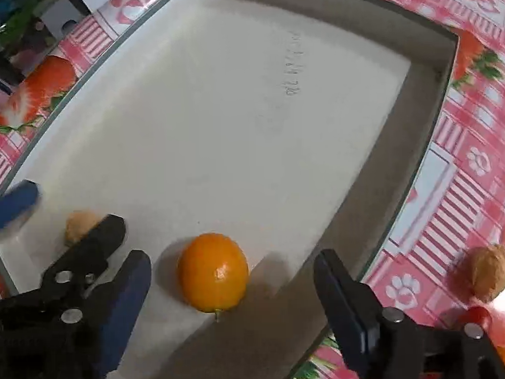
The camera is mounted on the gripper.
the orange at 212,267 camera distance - 12.7 cm
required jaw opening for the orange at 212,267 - 3.2 cm
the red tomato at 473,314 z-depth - 10.5 cm
